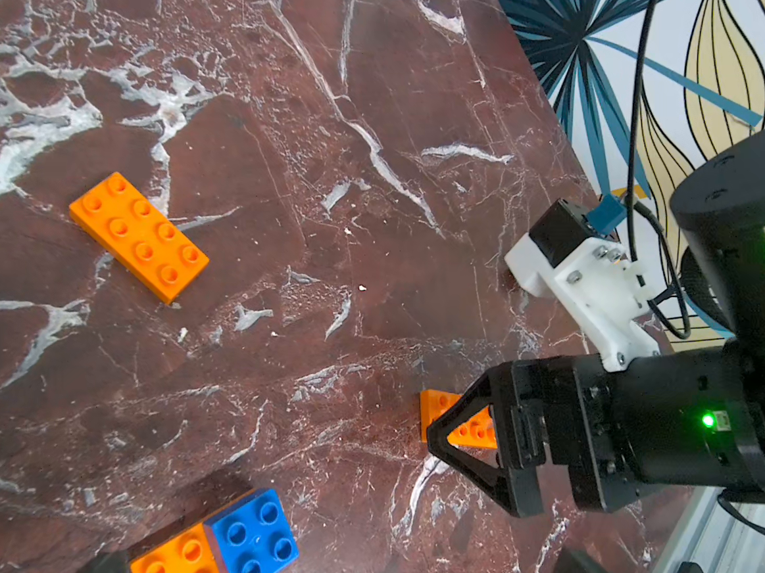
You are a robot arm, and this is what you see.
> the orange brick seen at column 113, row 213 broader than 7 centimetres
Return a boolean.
False
